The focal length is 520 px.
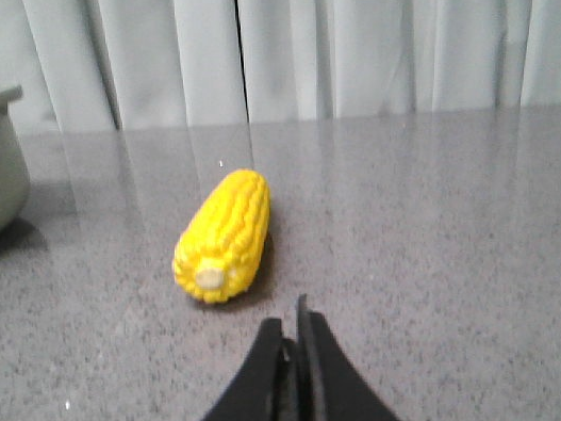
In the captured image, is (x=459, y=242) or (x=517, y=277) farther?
(x=459, y=242)

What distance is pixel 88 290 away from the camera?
34.5cm

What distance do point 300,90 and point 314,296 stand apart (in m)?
0.493

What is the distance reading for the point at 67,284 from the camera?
0.355m

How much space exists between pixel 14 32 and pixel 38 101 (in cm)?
9.7

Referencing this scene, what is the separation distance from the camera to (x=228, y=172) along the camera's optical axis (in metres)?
0.561

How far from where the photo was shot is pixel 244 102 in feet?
2.514

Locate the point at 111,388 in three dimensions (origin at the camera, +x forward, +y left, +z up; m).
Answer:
(0.254, 0.081, -0.086)

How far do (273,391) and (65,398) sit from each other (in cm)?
20.5

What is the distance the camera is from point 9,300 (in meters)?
0.341

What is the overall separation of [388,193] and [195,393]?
27.6 cm

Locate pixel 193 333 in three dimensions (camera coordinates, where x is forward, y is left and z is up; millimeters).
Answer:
(291, 48, -68)

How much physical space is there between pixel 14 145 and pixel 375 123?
17.79 inches

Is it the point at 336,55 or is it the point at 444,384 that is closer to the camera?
the point at 444,384

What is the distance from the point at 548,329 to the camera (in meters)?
0.268

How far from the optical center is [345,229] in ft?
1.312

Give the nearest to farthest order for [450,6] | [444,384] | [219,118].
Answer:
1. [444,384]
2. [450,6]
3. [219,118]

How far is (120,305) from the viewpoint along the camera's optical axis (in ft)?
1.062

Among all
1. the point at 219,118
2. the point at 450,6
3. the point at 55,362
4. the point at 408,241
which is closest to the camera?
the point at 55,362

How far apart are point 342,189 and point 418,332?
22.6 centimetres

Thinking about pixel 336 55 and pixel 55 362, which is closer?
pixel 55 362

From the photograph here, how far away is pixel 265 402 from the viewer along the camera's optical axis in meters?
0.079

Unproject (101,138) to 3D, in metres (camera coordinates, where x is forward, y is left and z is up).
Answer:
(0.745, 0.252, 0.102)
